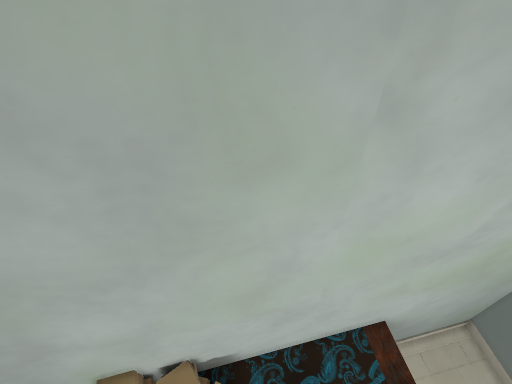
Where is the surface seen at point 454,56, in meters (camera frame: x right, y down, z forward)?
(0.296, -0.202, 0.459)

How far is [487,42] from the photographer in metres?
0.454

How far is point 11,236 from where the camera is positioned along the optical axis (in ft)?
1.720

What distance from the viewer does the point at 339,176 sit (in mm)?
612

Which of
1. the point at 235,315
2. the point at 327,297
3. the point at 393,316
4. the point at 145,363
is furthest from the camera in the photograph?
the point at 393,316

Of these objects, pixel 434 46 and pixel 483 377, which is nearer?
pixel 434 46

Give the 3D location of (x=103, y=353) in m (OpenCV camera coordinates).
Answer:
(-0.513, 0.543, 1.037)

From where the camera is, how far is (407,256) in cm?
102.2

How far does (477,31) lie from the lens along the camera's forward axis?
17.17 inches

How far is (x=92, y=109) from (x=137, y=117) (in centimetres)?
5.3

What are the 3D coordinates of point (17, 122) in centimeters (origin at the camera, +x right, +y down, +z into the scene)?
(-29.4, -8.6, 38.0)

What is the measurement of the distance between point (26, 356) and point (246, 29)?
3.591ft

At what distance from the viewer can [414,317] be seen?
1.756 m

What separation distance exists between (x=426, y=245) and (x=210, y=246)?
0.715m

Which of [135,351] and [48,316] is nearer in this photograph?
[48,316]

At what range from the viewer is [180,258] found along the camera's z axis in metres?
0.702

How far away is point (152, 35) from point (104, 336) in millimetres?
916

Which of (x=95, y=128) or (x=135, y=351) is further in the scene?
(x=135, y=351)

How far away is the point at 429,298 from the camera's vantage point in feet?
4.956

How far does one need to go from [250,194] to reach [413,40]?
1.156 ft

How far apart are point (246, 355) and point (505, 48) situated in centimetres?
151.7

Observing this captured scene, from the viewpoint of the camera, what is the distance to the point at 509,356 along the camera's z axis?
6.455 ft

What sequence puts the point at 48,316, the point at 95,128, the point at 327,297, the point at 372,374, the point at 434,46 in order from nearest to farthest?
the point at 95,128 < the point at 434,46 < the point at 48,316 < the point at 327,297 < the point at 372,374
